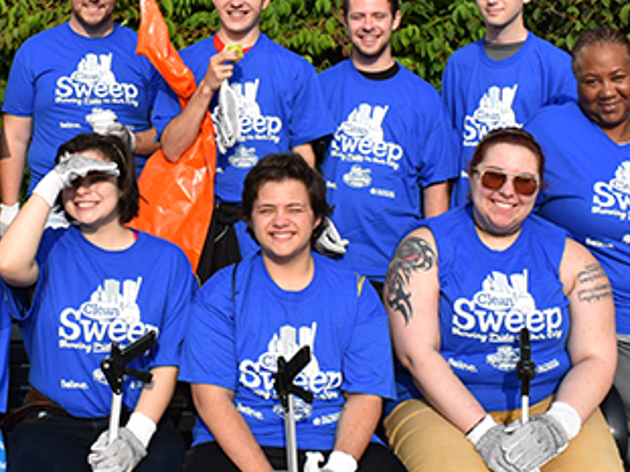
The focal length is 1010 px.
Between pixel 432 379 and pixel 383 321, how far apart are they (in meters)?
0.24

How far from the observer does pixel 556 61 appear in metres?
4.48

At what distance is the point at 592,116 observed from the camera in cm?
391

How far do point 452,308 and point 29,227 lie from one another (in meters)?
1.42

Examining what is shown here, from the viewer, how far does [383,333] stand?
11.0ft

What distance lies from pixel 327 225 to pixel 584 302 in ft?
2.87

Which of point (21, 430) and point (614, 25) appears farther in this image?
point (614, 25)

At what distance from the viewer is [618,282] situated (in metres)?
3.89

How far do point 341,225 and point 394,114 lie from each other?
20.1 inches

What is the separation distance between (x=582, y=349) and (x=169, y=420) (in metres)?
1.42

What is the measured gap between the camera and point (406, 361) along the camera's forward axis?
345 cm

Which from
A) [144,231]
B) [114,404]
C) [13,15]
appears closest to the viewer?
[114,404]

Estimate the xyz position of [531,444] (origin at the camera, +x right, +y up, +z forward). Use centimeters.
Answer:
(64, -63, 323)

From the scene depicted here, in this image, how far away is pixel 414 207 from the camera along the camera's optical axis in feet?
14.4

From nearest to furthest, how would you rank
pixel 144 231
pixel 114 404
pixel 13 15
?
1. pixel 114 404
2. pixel 144 231
3. pixel 13 15

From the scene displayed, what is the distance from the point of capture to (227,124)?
4112 mm

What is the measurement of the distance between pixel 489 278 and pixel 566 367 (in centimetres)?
41

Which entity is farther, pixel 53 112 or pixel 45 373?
pixel 53 112

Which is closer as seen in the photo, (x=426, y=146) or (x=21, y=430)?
(x=21, y=430)

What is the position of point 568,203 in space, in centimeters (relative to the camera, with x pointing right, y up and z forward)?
(89, 12, 385)

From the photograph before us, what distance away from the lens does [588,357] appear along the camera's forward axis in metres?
3.52

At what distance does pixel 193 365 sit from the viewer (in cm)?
324

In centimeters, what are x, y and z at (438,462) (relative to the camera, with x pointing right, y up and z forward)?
(37, -71, 328)
